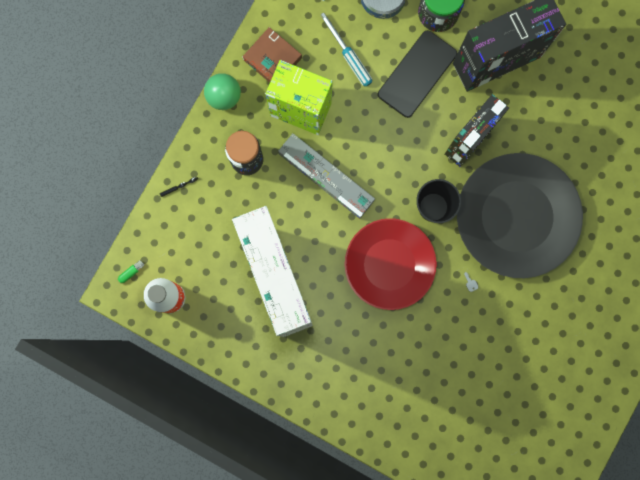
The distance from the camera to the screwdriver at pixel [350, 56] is 1.84 m.
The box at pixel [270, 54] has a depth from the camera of 1.84 m.
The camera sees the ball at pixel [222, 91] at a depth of 1.79 m.
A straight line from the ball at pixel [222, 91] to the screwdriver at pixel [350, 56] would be 0.25 m long.
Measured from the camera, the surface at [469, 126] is 1.68 m away.
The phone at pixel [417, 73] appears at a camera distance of 1.85 m.
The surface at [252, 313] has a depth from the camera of 1.82 m.
